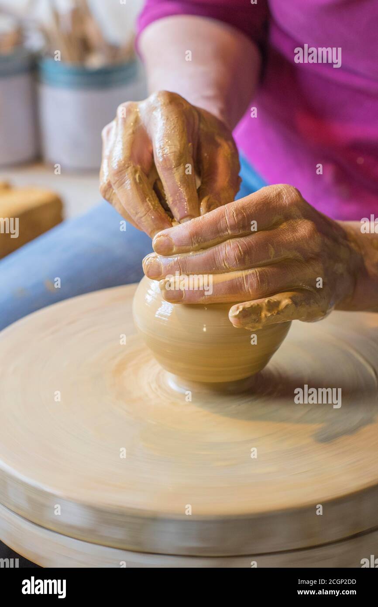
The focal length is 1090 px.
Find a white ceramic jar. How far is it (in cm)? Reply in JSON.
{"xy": [82, 108], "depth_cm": 177.8}
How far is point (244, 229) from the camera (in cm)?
61.3
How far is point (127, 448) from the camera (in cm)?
62.0
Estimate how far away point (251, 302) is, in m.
0.607
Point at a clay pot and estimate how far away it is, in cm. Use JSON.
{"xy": [201, 338], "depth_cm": 64.2}
